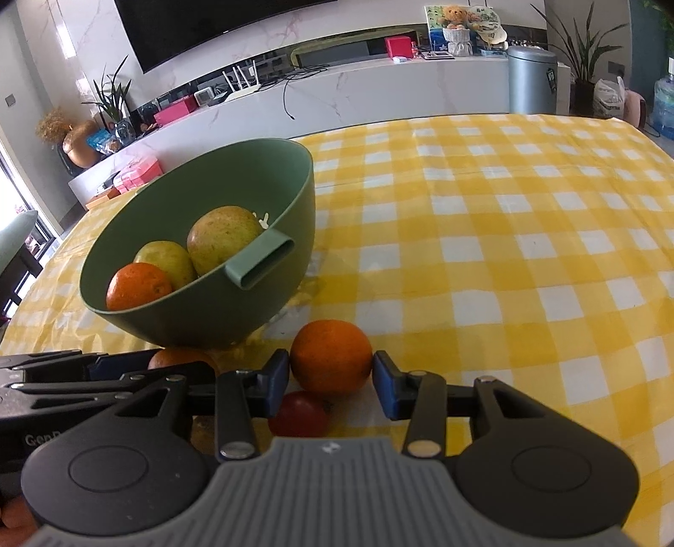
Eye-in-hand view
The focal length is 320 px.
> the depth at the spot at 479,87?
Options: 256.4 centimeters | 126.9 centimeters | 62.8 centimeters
126.9 centimeters
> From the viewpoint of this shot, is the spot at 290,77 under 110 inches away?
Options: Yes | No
Yes
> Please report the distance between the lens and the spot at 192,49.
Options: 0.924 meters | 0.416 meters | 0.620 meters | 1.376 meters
1.376 meters
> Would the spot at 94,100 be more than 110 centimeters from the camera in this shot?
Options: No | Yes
Yes
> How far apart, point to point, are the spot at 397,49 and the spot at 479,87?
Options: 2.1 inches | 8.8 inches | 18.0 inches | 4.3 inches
18.0 inches
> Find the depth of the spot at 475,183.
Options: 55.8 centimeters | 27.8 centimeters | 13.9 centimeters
27.8 centimeters
